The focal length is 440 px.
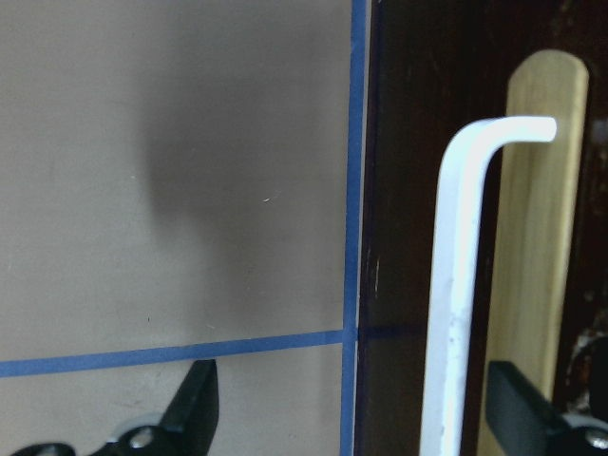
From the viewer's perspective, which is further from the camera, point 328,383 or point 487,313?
point 328,383

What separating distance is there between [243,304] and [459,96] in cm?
17.7

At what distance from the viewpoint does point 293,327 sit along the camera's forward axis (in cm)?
29.3

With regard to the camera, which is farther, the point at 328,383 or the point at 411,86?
the point at 328,383

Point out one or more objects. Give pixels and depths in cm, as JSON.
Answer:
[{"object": "pale wood strip", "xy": [541, 238], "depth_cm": 13.0}]

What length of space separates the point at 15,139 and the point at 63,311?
0.099 m

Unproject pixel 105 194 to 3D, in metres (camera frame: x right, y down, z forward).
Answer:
(-0.116, -0.019, 0.251)

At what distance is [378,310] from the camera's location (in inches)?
10.77

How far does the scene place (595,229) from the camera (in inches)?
4.61

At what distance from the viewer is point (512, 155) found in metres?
0.140

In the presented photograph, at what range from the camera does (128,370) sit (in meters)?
0.270

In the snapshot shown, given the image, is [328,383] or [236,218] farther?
[328,383]

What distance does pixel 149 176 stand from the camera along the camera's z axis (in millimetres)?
255

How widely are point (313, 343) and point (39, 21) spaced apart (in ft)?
0.811

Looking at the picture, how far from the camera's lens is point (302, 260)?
11.33 inches

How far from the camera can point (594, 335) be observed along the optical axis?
0.120 m

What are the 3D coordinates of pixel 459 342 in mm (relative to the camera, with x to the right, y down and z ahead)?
(44, 34, 128)

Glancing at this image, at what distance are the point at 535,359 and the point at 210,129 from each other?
0.204 meters
